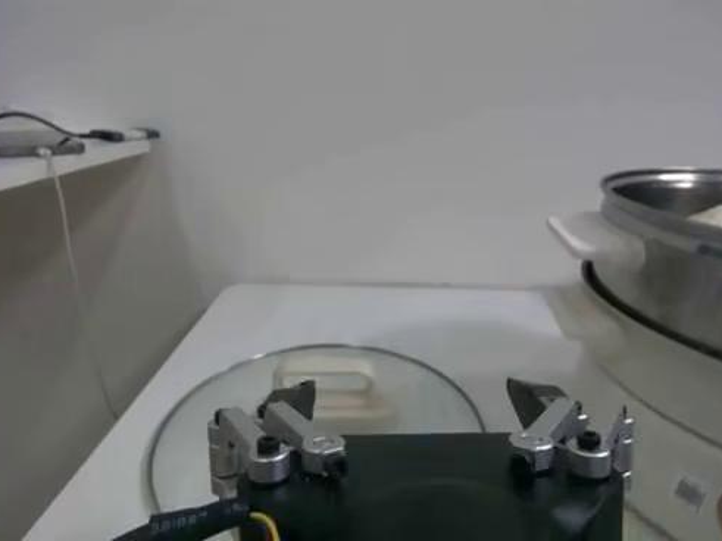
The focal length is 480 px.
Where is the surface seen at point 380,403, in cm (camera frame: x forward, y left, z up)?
(41.7, -1.7, -11.5)

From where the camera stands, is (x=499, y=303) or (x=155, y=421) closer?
(x=155, y=421)

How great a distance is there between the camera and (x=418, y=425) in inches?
17.10

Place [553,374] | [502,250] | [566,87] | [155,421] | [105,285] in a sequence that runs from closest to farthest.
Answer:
1. [155,421]
2. [553,374]
3. [566,87]
4. [502,250]
5. [105,285]

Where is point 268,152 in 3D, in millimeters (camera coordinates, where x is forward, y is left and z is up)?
(691, 129, 167)

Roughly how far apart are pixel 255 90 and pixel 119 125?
0.657 feet

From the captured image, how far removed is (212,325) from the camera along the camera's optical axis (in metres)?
0.62

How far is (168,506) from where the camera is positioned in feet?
1.15

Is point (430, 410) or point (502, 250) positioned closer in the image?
point (430, 410)

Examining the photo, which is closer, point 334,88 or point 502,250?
point 334,88

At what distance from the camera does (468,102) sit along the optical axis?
0.65 meters

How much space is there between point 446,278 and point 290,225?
248mm

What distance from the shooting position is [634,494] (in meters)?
0.32

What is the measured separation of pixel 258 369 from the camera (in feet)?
1.71

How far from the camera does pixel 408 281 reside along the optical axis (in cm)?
74.2

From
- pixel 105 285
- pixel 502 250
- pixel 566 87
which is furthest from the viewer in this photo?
pixel 105 285

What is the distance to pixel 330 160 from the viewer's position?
2.258ft

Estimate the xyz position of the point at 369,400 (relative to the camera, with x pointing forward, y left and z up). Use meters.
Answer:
(0.412, -0.008, -0.111)

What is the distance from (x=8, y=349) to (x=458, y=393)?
29.77 inches

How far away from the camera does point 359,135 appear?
673 millimetres

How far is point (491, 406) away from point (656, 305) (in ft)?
0.69

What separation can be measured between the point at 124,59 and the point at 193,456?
539mm

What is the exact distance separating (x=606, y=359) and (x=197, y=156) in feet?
1.94
